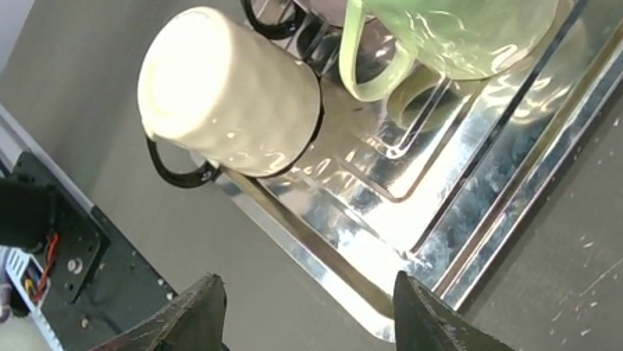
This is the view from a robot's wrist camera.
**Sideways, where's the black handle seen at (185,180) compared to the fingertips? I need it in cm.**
left 9.4 centimetres

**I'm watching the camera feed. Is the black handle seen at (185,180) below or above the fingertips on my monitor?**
above

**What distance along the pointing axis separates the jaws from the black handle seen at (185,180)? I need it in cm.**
19.0 centimetres

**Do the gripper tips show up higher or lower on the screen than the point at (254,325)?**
higher

